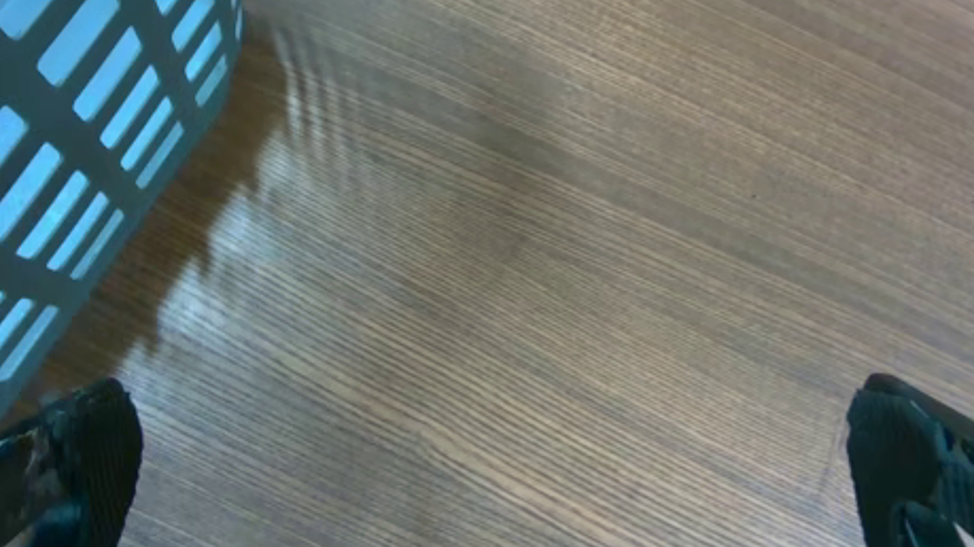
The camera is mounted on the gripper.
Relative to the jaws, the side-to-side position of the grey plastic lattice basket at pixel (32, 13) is 98 millimetres left.
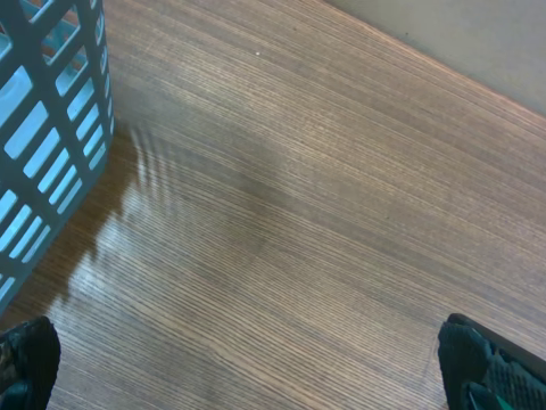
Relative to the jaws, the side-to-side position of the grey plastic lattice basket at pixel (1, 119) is 98 millimetres left.
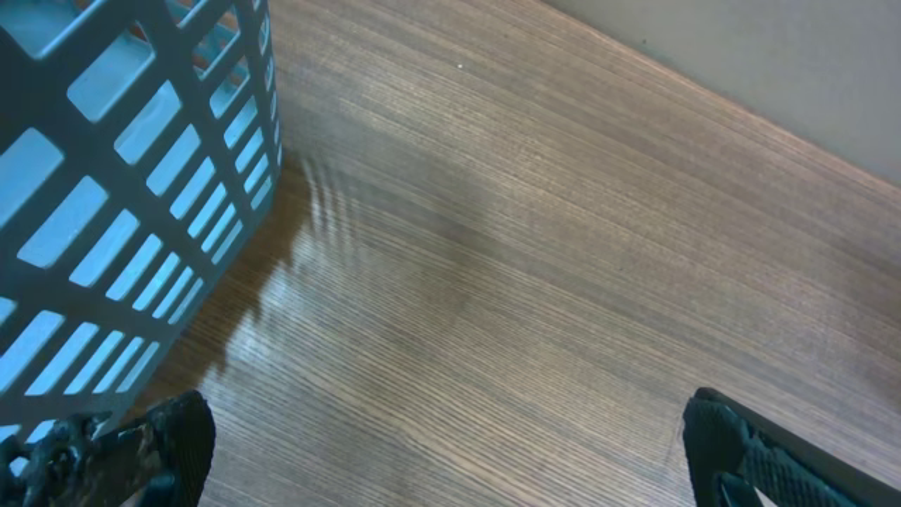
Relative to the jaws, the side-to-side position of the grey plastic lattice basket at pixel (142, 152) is 98 millimetres left.
